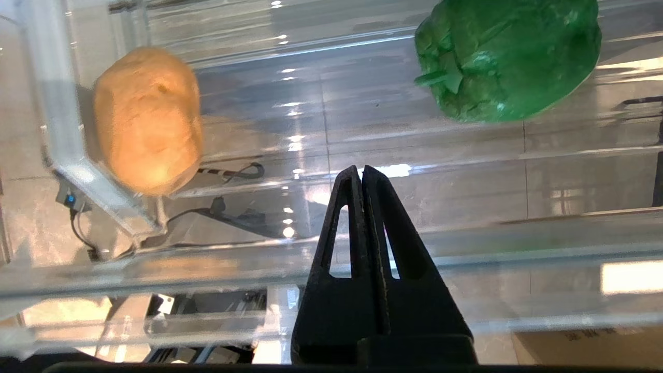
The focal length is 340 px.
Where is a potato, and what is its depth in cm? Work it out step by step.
Location: (147, 119)
Endpoints: (141, 47), (155, 196)
Apparent size = sqrt((155 - 141)^2 + (196 - 47)^2) = 150 px
Physical size ≈ 9.1 cm
Depth = focal length * physical size / apparent size = 340 * 9.1 / 150 = 20.6 cm
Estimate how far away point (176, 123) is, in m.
0.204
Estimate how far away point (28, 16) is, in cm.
20.7
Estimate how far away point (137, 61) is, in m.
0.198
